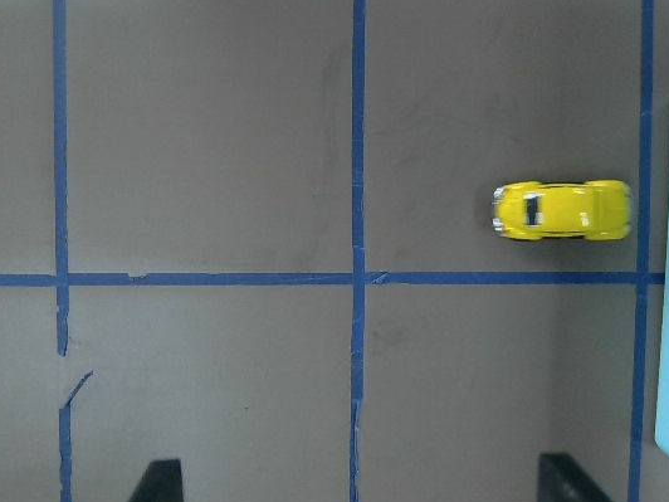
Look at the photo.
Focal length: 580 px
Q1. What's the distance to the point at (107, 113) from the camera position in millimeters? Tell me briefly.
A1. Looks like 470 millimeters.

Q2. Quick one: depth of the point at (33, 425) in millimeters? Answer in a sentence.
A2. I'd estimate 481 millimeters.

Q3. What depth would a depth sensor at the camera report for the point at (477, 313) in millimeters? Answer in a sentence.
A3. It's about 491 millimeters away.

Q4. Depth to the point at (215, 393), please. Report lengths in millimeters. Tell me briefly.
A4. Roughly 486 millimeters from the viewpoint.

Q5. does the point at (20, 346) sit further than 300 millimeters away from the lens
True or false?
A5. True.

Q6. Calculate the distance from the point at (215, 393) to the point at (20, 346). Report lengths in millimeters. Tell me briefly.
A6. About 167 millimeters apart.

